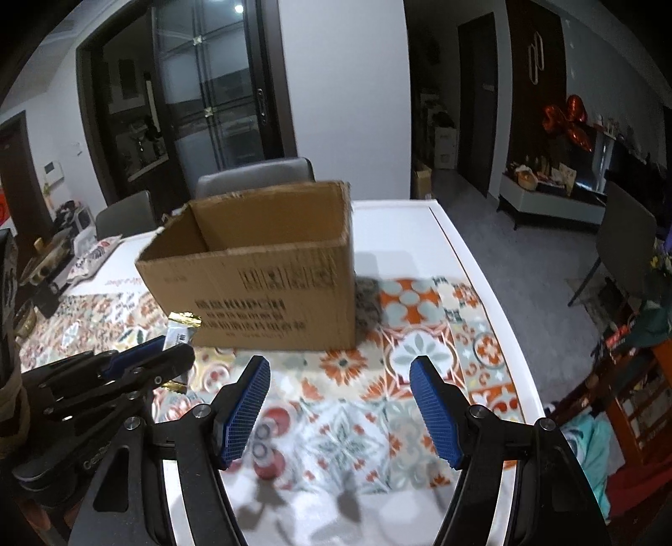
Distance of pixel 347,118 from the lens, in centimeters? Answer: approximately 108.2cm
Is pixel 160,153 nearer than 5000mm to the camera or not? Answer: yes
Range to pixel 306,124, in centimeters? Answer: approximately 110.9cm
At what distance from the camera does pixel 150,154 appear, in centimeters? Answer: approximately 216.7cm
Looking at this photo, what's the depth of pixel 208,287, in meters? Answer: approximately 0.230m
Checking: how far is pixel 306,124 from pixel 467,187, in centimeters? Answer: approximately 217.9cm
